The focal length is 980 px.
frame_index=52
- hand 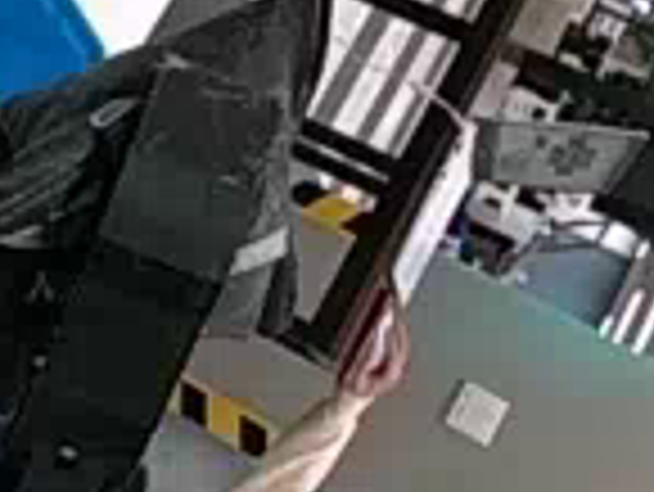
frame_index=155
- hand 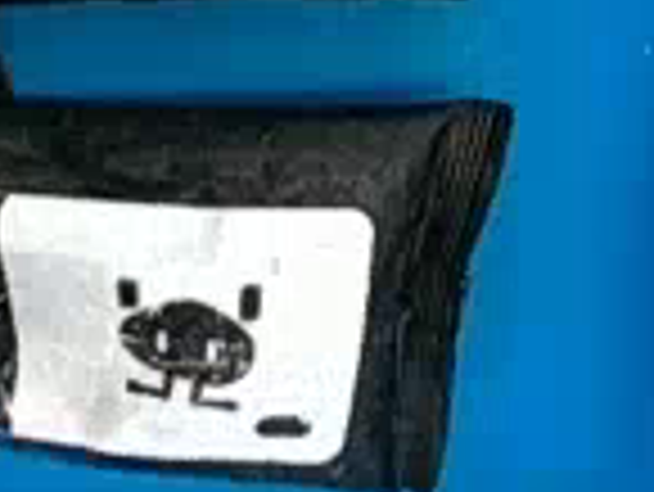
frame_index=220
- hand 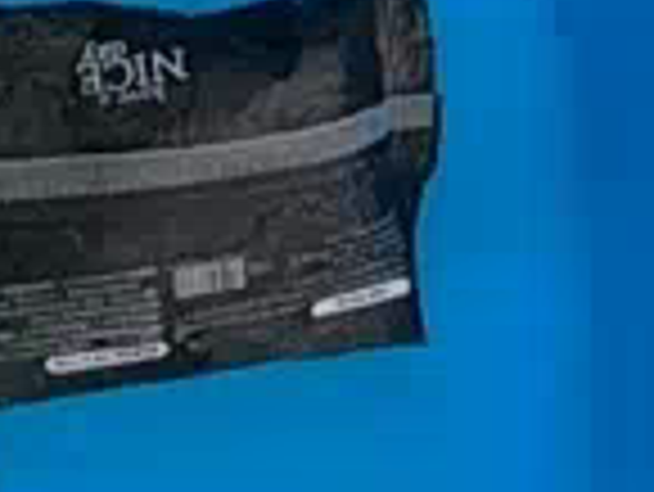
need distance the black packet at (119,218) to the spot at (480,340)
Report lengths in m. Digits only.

0.10

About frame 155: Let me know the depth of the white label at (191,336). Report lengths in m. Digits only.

0.19

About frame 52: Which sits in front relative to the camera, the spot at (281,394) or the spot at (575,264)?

spot at (281,394)

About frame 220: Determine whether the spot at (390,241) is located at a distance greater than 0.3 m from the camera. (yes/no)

No

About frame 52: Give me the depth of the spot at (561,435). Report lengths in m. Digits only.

2.50

